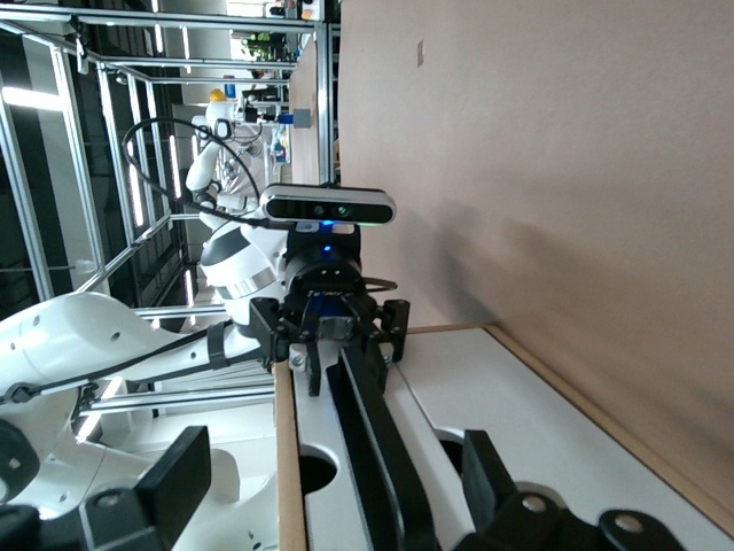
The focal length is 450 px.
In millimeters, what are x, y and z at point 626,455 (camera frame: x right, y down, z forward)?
(148, 102, 253)

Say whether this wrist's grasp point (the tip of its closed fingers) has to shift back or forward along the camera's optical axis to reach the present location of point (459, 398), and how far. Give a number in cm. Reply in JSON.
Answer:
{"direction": "forward", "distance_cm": 13.7}

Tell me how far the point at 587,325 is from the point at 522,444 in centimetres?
9.5

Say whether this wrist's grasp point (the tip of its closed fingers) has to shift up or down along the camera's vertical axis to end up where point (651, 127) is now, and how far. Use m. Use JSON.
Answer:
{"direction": "up", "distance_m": 0.141}

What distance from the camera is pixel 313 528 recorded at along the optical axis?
19.1cm

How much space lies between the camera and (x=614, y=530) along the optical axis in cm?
9.5

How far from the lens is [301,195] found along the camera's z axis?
0.387 meters

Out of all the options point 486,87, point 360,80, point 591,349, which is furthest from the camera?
point 360,80

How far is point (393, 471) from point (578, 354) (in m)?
0.188

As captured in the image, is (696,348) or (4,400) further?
(4,400)

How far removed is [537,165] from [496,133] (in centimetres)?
7.7

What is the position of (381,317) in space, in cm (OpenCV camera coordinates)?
(1.0, 3.5, 38.6)

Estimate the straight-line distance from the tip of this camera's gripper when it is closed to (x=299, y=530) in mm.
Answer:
57

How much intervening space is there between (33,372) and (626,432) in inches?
24.28

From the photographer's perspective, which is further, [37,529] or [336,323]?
[336,323]

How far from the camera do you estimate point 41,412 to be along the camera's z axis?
1.887ft

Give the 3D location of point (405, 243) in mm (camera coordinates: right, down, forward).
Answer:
(55, -52, 690)

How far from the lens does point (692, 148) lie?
21.6 centimetres

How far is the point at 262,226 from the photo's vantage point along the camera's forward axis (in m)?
0.426

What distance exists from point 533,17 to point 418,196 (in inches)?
11.86

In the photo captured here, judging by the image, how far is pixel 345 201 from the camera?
39.3 centimetres

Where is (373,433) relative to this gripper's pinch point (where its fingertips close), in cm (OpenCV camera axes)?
(1.2, 1.1, 3.8)

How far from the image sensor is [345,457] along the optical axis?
23.3cm

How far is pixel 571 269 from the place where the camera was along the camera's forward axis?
12.17 inches

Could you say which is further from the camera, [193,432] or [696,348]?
[696,348]

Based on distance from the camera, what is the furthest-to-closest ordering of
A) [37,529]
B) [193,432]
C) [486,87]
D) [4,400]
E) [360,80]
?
[360,80], [4,400], [486,87], [193,432], [37,529]

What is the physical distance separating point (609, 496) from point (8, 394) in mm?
625
